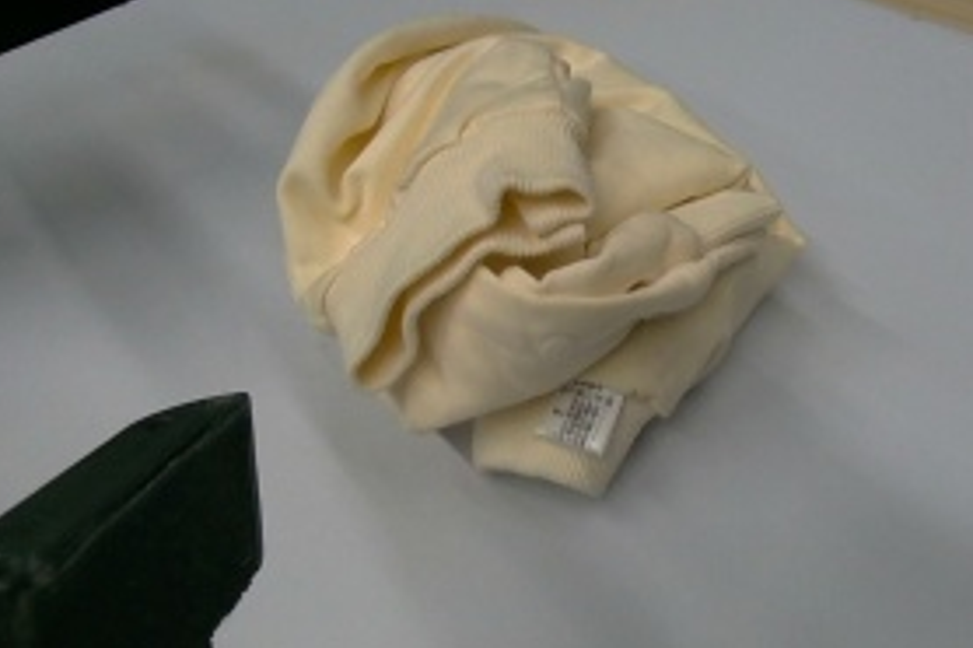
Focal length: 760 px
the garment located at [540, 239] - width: 14.7 centimeters
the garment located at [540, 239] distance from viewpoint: 18.5 centimeters
